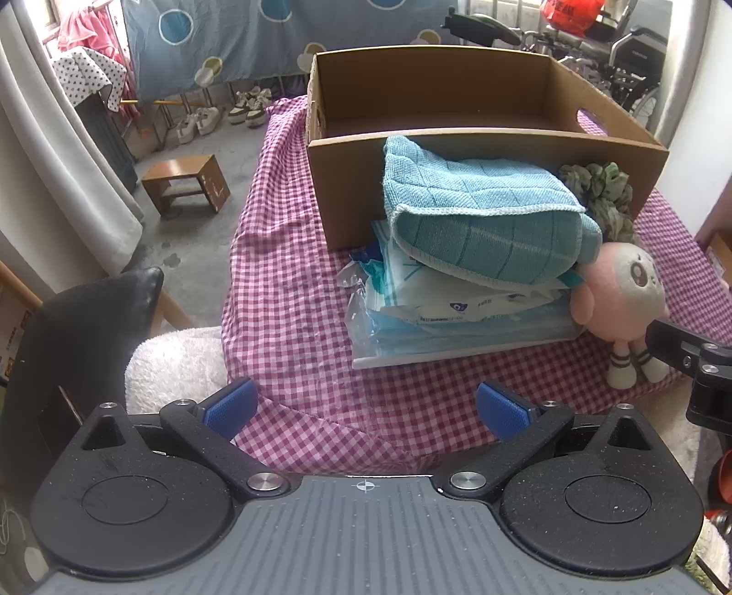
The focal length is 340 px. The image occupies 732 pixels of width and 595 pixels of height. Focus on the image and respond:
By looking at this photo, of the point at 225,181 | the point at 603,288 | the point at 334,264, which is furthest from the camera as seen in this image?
the point at 225,181

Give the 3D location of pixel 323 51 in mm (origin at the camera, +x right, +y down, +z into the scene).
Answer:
(-213, -1219, 1343)

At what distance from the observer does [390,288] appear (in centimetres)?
20.4

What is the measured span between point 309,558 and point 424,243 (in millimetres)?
156

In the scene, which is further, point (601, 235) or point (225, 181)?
point (225, 181)

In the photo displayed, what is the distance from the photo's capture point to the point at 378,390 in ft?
0.777

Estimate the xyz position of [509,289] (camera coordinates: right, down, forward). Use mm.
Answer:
(82, -7, 187)

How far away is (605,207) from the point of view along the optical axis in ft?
0.737

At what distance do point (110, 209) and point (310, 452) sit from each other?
106.0 centimetres

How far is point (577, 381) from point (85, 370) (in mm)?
525

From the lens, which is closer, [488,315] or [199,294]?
[488,315]

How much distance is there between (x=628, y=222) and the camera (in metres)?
0.218

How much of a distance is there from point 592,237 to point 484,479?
199 millimetres

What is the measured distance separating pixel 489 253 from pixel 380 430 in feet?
0.439

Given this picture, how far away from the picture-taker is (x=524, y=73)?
15.44 inches

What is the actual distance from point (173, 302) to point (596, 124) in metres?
0.639

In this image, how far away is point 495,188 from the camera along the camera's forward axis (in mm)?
188

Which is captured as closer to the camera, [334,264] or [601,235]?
[601,235]

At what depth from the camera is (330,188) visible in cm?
25.1

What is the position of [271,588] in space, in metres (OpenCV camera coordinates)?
(-0.013, 0.038, 0.033)

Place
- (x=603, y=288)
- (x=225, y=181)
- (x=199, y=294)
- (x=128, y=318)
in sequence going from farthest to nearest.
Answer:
(x=225, y=181), (x=199, y=294), (x=128, y=318), (x=603, y=288)

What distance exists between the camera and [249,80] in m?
1.435

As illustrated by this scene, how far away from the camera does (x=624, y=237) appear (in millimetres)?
220
